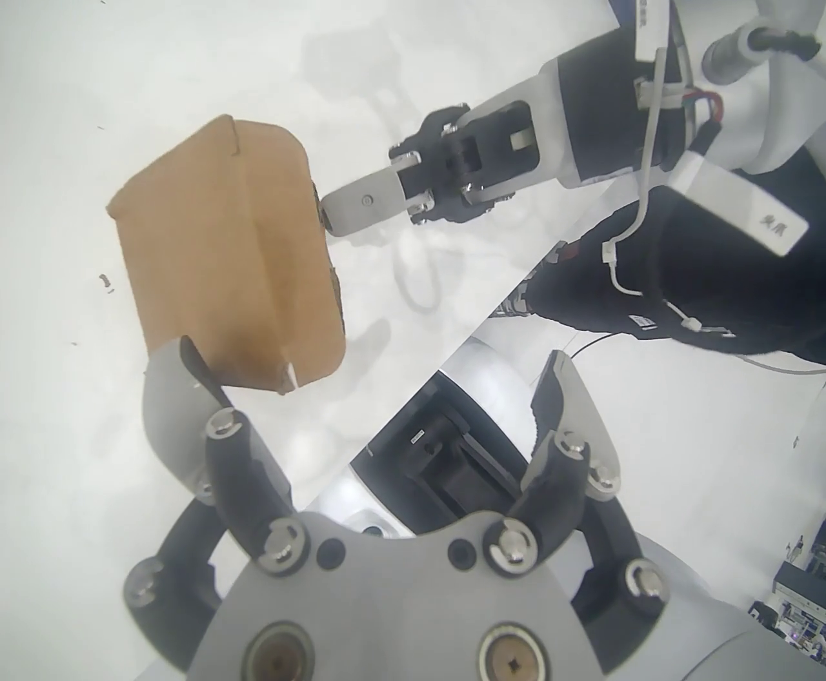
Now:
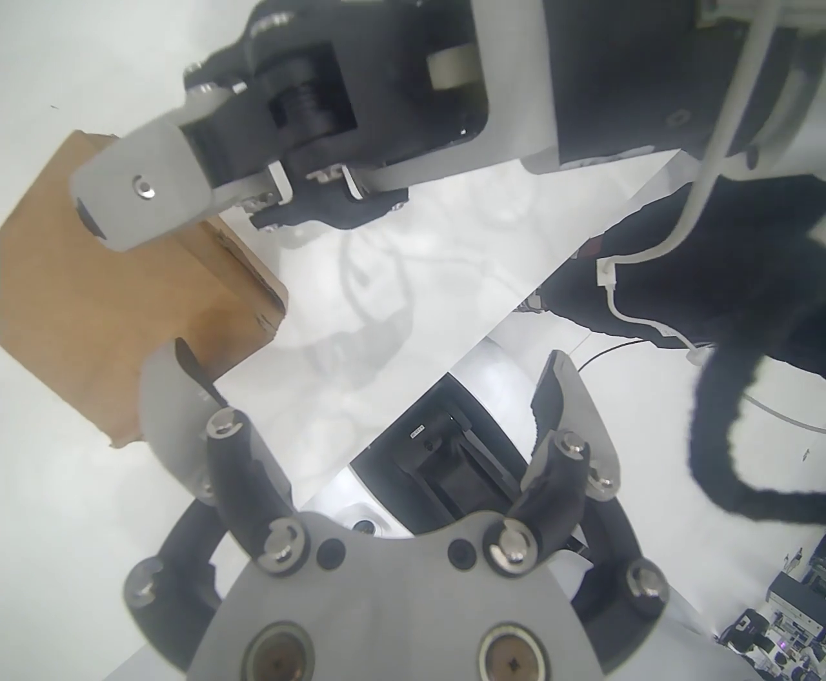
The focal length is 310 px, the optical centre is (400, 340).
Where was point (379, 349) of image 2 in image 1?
[387, 339]
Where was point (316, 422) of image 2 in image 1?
[332, 409]
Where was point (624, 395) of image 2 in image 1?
[615, 393]
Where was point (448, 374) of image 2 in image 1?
[440, 373]
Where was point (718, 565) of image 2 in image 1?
[723, 558]
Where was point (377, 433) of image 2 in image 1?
[387, 418]
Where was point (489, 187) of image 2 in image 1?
hidden
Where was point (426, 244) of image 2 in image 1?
[423, 245]
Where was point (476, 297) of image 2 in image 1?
[470, 290]
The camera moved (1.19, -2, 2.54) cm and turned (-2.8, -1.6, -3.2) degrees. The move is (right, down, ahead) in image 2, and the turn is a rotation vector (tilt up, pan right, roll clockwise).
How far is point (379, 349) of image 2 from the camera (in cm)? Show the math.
Match in image 1: (387, 339)
Lens distortion: small
With the camera's turn undone = (387, 339) rotated by (2.8, 1.6, 3.2) degrees = (396, 323)
Parallax in y = 323 - 349 = -26 px
Pixels from centre = 323 - 340 = -17 px
Depth = (focal length · move down - pixels from centre · move ahead) / parallax = (310 · (-2) - (-17) · 2.54) / (-26) = (-620 - (-43.18)) / (-26) = -576.82 / (-26) = 22.2 cm
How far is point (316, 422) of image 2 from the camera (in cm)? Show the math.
Match in image 1: (332, 409)
Lens distortion: small
With the camera's turn undone = (332, 409) rotated by (2.8, 1.6, 3.2) degrees = (338, 389)
Parallax in y = 389 - 422 = -33 px
Pixels from centre = 389 - 340 = 49 px
Depth = (focal length · move down - pixels from centre · move ahead) / parallax = (310 · (-2) - 49 · 2.54) / (-33) = (-620 - 124.46) / (-33) = -744.46 / (-33) = 22.6 cm
